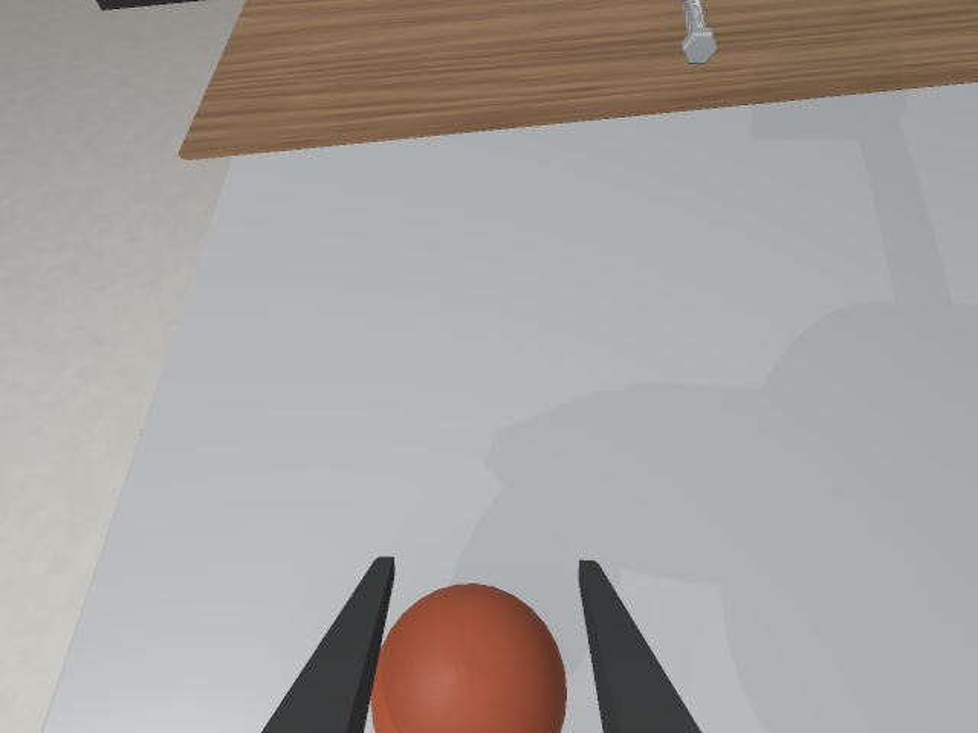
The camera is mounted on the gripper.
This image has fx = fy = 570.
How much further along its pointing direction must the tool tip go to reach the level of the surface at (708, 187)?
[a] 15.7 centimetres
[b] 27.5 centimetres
a
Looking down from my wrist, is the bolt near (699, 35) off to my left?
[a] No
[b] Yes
a
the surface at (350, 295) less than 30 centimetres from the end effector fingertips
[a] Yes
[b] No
a
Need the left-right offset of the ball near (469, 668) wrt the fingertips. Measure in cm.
left: 0.3 centimetres
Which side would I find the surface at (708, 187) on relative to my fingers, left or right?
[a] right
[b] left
a
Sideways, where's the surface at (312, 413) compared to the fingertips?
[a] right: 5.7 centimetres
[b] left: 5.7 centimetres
b
